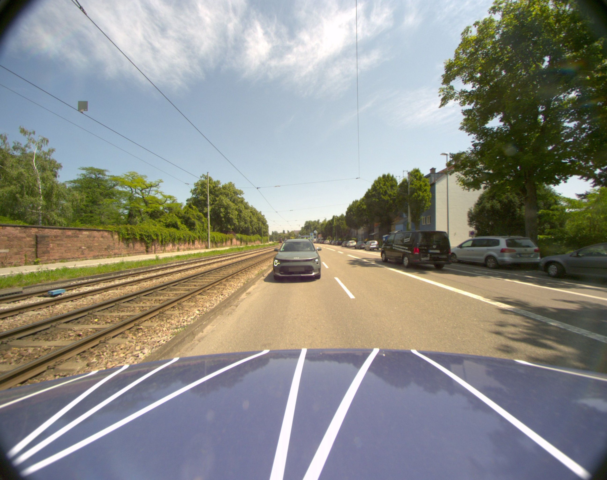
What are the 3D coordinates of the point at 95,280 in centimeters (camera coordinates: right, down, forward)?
(-847, 155, 864)

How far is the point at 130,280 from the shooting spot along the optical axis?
370 inches

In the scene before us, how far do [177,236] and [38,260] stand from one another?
1259 centimetres

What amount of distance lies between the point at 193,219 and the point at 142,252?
1026 cm

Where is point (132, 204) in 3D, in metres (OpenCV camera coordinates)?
(-28.73, -6.26, 35.58)

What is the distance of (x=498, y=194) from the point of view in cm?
1764

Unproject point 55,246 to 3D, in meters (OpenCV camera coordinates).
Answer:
(-14.43, 0.23, 12.33)

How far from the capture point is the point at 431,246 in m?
8.90

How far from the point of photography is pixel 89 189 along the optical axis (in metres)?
50.0

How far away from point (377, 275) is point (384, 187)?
106 feet

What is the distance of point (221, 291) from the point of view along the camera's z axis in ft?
22.8

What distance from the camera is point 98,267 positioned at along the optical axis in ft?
38.4

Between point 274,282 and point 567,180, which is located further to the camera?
point 567,180

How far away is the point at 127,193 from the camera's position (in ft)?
119

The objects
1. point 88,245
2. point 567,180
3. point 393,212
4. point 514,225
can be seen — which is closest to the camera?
point 567,180

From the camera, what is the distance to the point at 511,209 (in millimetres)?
16659

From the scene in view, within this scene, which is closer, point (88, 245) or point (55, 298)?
point (55, 298)

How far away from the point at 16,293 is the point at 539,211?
26.4 metres

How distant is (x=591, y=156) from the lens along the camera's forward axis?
10.9m

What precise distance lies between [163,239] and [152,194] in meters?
21.2

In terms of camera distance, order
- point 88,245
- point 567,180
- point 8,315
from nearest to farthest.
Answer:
point 8,315
point 567,180
point 88,245

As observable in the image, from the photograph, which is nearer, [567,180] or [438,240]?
[438,240]

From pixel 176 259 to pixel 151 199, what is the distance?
102 ft
